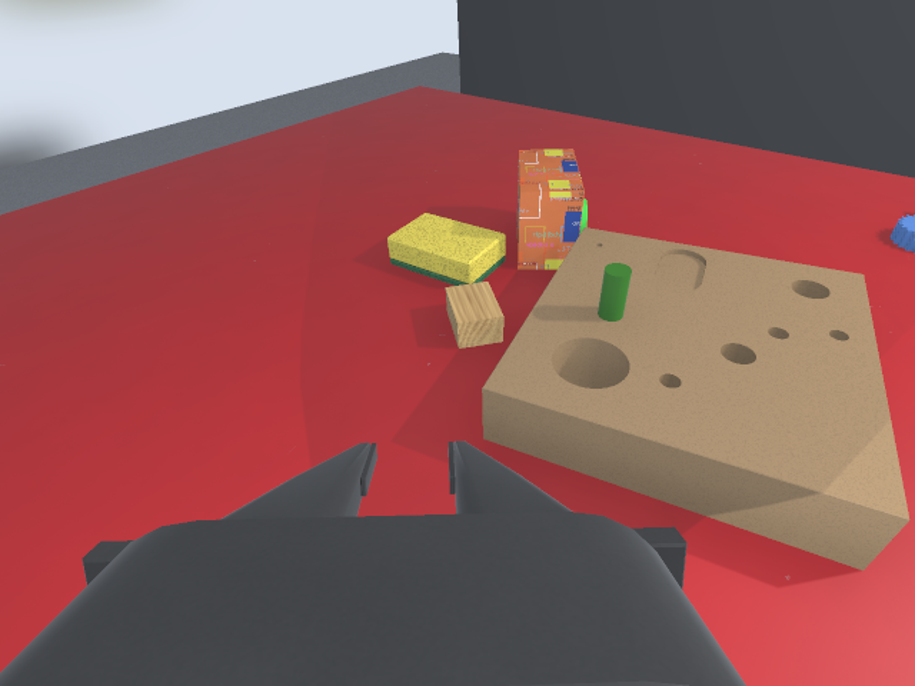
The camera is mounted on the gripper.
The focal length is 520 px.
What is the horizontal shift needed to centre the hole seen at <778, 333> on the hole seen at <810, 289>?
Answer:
6 cm.
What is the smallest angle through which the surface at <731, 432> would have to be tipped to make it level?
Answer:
0°.
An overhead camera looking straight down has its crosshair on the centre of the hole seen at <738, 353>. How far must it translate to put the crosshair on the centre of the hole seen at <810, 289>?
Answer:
10 cm.
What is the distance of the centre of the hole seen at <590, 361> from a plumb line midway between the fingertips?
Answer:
16 cm.
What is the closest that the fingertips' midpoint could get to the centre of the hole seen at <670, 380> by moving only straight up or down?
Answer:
17 cm.
